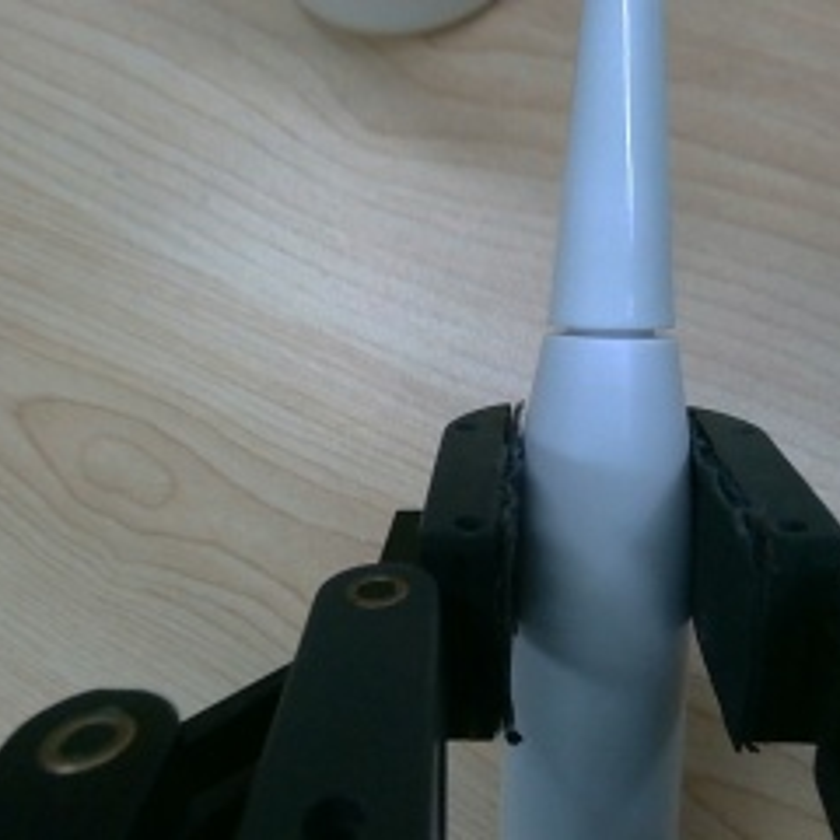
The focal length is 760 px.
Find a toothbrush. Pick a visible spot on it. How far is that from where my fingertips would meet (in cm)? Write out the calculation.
Where the fingertips would meet: at (594, 463), depth ≈ 11.2 cm
Toothbrush: at (603, 614), depth ≈ 9.0 cm
Forward = object depth - fingertip depth = 9.0 - 11.2 = -2.2 cm
Right of the fingertips ≈ -0.1 cm
Down from the fingertips ≈ 1.7 cm
Total distance = sqrt(forward^2 + right^2 + down^2) = sqrt((-2.2)^2 + (-0.1)^2 + 1.7^2) = 2.8 cm
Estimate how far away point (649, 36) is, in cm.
9.0
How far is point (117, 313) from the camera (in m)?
0.175
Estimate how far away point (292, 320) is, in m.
0.169
